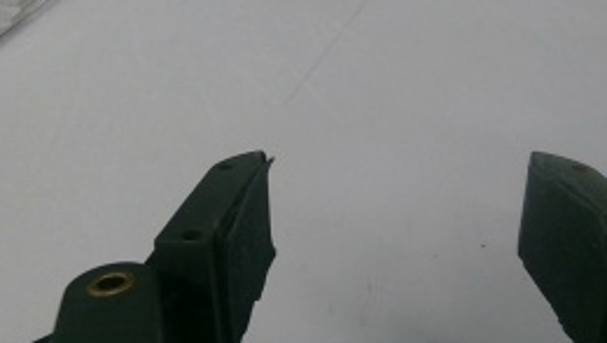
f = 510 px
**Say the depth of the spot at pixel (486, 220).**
5.8 in.

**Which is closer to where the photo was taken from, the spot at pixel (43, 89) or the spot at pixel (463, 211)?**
The spot at pixel (463, 211).

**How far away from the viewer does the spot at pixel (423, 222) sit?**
6.1 in.

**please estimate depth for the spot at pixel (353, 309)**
5.7 in.

